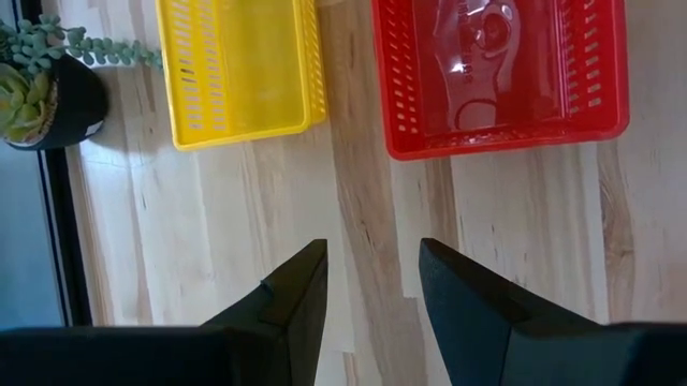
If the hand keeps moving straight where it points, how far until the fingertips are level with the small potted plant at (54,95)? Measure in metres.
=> Around 0.213 metres
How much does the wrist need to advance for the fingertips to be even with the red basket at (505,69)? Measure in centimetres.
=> Around 14.7 centimetres
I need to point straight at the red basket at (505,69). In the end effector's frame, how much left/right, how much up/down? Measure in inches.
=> Right 3.7 inches, up 2.2 inches
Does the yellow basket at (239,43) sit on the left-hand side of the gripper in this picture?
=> Yes
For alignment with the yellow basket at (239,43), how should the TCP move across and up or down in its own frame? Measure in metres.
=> Left 0.102 metres, up 0.077 metres
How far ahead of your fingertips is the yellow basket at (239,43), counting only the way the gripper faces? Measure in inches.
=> Around 8.9 inches
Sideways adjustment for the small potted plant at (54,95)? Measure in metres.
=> Left 0.265 metres
